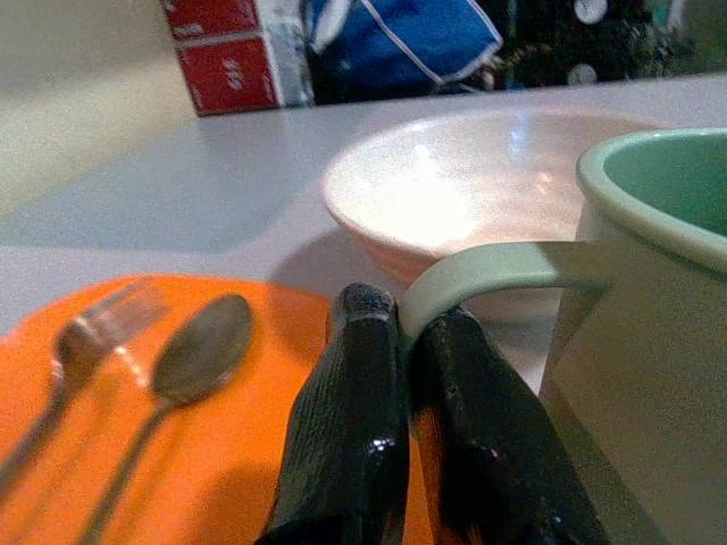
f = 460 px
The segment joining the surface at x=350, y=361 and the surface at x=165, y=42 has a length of 75.6cm.
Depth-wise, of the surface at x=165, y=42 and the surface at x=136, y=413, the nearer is the surface at x=136, y=413.
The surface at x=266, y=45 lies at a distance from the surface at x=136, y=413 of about 61.0cm.
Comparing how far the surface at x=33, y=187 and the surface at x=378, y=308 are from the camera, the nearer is the surface at x=378, y=308.
